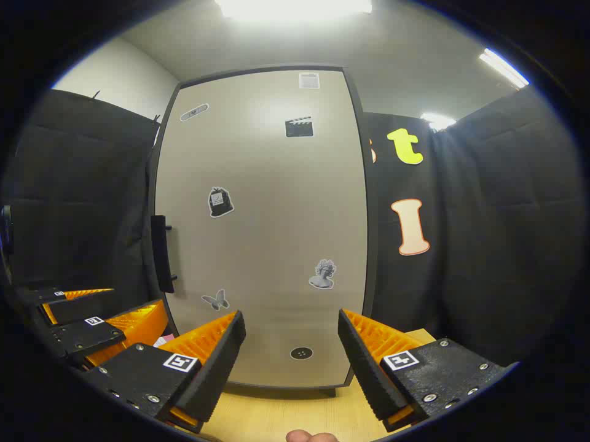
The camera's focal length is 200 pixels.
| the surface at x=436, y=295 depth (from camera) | 73.9 centimetres. |
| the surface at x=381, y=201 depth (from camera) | 107.5 centimetres. |
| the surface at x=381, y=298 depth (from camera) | 97.0 centimetres. |
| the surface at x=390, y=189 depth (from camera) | 107.5 centimetres. |
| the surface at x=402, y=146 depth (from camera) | 105.3 centimetres. |
